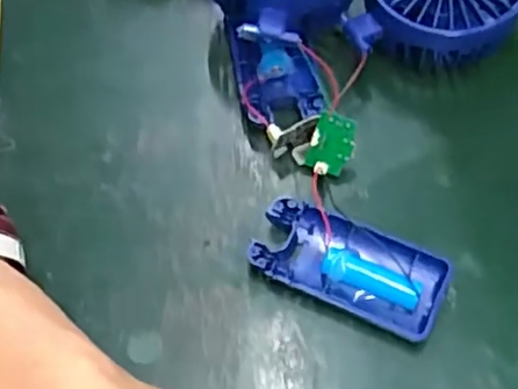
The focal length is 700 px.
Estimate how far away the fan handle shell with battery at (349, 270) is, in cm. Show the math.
Opposite edges: (251, 243), (434, 324)
True size ≈ 9.7 cm
Apparent size = √((434 − 251)² + (324 − 243)²) = 200 px
Distance = focal length × true size / apparent size = 700 × 9.7 / 200 = 33.9 cm
